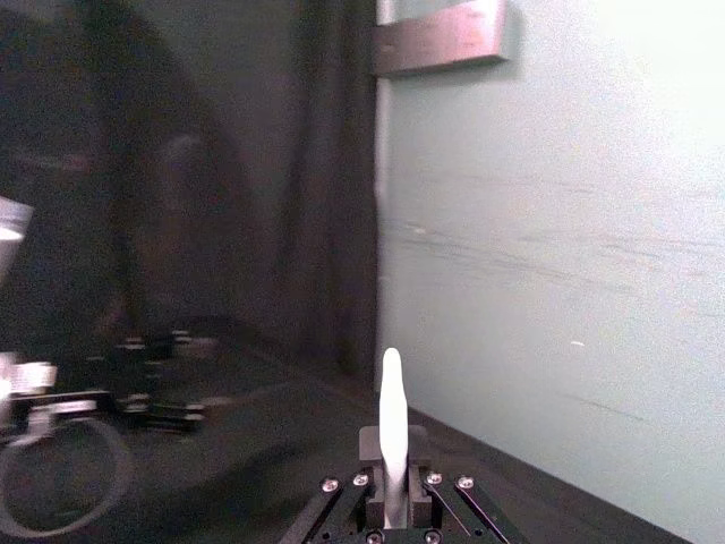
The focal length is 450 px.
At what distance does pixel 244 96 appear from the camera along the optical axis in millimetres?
824

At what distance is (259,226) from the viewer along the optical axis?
2.952 feet

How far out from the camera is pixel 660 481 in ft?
2.176

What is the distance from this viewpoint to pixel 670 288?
2.047ft

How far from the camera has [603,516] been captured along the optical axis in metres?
0.392

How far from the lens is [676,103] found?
23.20 inches

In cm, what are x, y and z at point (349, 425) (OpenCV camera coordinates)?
(-1.4, 17.8, 52.0)

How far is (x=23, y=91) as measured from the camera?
641 millimetres

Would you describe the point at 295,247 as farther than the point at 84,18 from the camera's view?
Yes

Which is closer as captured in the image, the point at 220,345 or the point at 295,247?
the point at 220,345

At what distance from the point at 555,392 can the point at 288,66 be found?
0.766m

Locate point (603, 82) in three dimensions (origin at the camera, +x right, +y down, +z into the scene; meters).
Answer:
(0.352, -0.279, 0.645)

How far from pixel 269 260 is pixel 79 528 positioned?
61.4 cm

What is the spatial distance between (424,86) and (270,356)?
1.895 ft

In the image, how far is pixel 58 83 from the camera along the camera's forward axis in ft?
2.173

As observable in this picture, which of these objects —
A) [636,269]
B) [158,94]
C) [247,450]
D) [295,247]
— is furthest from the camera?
[295,247]

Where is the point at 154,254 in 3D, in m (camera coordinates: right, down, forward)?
(-0.380, -0.034, 0.815)

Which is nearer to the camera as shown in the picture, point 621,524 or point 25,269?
point 621,524

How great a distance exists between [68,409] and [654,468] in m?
0.767

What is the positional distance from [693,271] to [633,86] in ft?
0.884

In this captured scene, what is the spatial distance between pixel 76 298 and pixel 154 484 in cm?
47.4

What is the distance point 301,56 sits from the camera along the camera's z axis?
852 millimetres

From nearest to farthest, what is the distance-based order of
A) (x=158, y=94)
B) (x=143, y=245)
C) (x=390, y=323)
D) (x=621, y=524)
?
(x=621, y=524)
(x=158, y=94)
(x=143, y=245)
(x=390, y=323)
